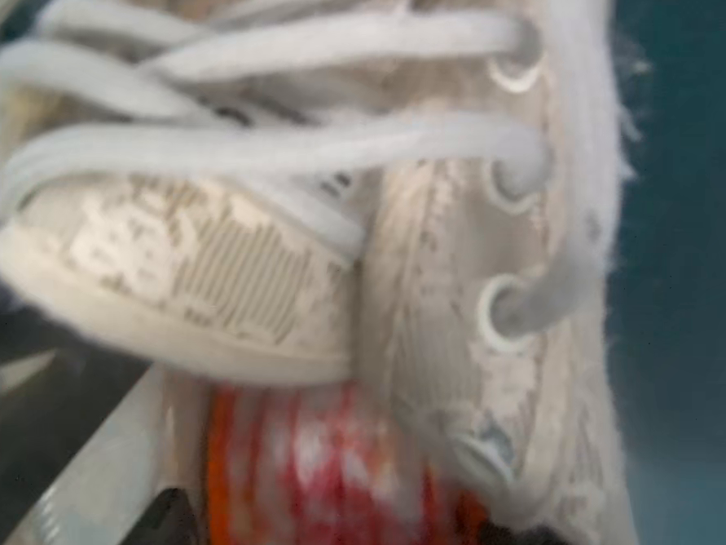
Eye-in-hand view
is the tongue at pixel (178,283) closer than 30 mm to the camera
No.

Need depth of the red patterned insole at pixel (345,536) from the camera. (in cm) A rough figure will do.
That's 9 cm.

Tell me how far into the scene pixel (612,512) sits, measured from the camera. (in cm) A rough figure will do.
8 cm.

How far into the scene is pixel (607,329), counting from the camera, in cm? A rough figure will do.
It's 13 cm away.

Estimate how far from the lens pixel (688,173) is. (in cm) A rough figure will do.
Maybe 13 cm.

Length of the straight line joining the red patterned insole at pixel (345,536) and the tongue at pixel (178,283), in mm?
Best guess: 50 mm.

